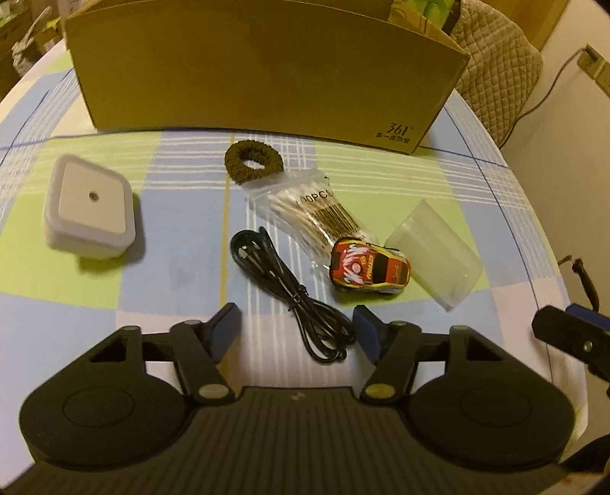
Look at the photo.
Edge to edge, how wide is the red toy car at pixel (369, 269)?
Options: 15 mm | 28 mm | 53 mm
28 mm

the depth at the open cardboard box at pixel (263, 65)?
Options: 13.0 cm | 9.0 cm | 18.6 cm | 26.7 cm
18.6 cm

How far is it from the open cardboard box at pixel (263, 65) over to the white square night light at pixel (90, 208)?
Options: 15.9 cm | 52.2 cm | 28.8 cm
15.9 cm

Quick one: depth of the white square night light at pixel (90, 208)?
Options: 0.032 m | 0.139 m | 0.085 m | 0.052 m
0.139 m

